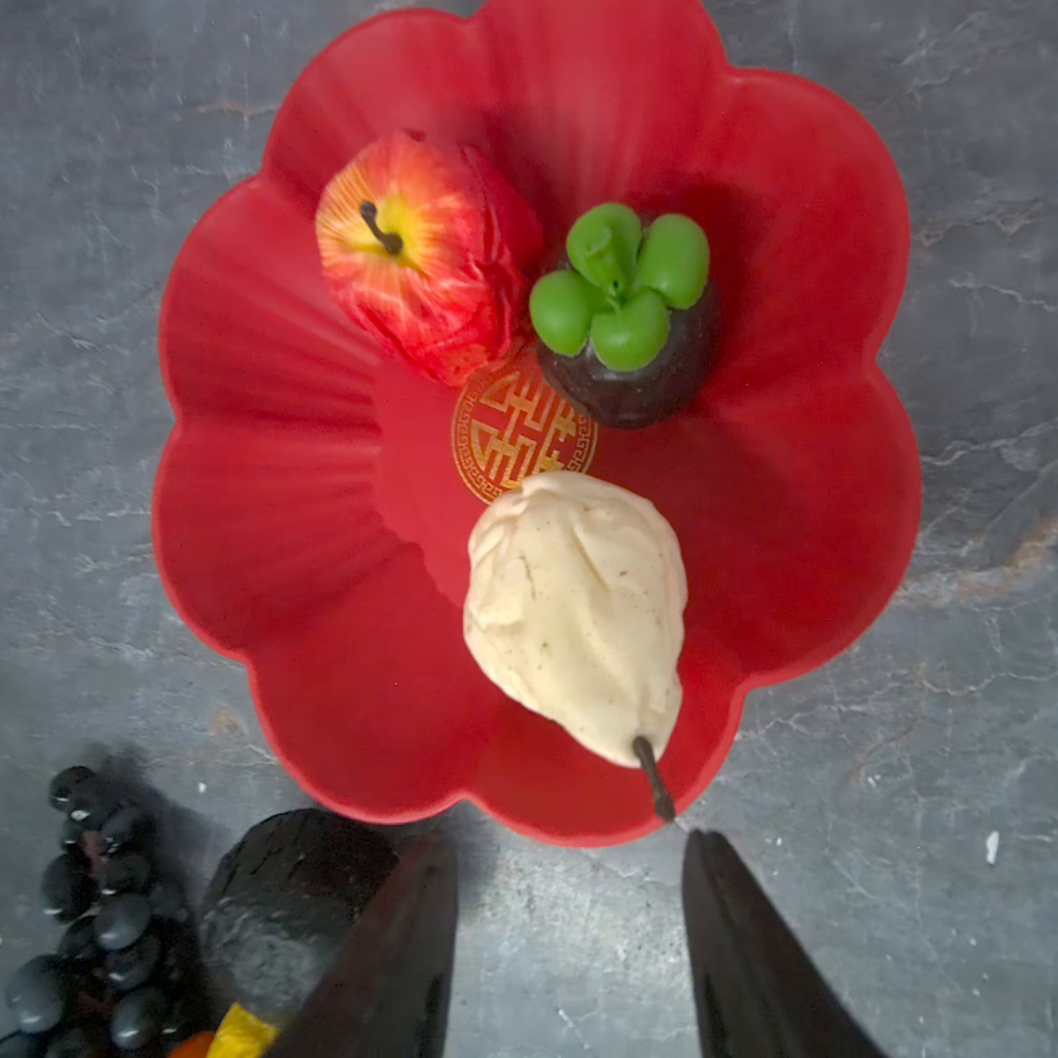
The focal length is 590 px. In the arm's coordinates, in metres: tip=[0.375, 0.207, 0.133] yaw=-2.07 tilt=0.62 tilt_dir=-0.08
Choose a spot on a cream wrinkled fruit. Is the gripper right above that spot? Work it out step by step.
Cream wrinkled fruit: at (577, 605)
Going straight down, the gripper lands at: (613, 775)
Offset right in the image ≈ -0.008 m
Offset up in the image ≈ 0.036 m
Image right, in the arm's axes = (cos(yaw), sin(yaw)) = (cos(-2.07), sin(-2.07)) = (-0.479, -0.878)
Image up, in the arm's axes = (-sin(yaw), cos(yaw)) = (0.878, -0.479)
Move = offset right × image right + offset up × image up = -0.008 × (-0.479, -0.878) + 0.036 × (0.878, -0.479) = (0.035, -0.010) m
New position = tip + move = (0.375, 0.207) + (0.035, -0.010) = (0.410, 0.197) m
Length of the move = √(0.035² + (-0.010)²) = 0.036 m
Lined up (within 0.02 m)? 0.036 ≥ 0.02, so no
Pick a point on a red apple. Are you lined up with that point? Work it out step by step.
Red apple: at (420, 252)
Going straight down, the gripper lands at: (613, 775)
Offset right in the image ≈ -0.057 m
Offset up in the image ≈ 0.131 m
Image right, in the arm's axes = (cos(yaw), sin(yaw)) = (cos(-2.07), sin(-2.07)) = (-0.479, -0.878)
Image up, in the arm's axes = (-sin(yaw), cos(yaw)) = (0.878, -0.479)
Move = offset right × image right + offset up × image up = -0.057 × (-0.479, -0.878) + 0.131 × (0.878, -0.479) = (0.142, -0.013) m
New position = tip + move = (0.375, 0.207) + (0.142, -0.013) = (0.517, 0.194) m
Length of the move = √(0.142² + (-0.013)²) = 0.143 m
Lined up (within 0.02 m)? 0.143 ≥ 0.02, so no
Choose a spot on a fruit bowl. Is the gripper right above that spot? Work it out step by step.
Fruit bowl: at (251, 367)
Going straight down, the gripper lands at: (613, 775)
Offset right in the image ≈ -0.147 m
Offset up in the image ≈ 0.119 m
Image right, in the arm's axes = (cos(yaw), sin(yaw)) = (cos(-2.07), sin(-2.07)) = (-0.479, -0.878)
Image up, in the arm's axes = (-sin(yaw), cos(yaw)) = (0.878, -0.479)
Move = offset right × image right + offset up × image up = -0.147 × (-0.479, -0.878) + 0.119 × (0.878, -0.479) = (0.175, 0.072) m
New position = tip + move = (0.375, 0.207) + (0.175, 0.072) = (0.550, 0.279) m
Length of the move = √(0.175² + 0.072²) = 0.189 m
Lined up (within 0.02 m)? 0.189 ≥ 0.02, so no
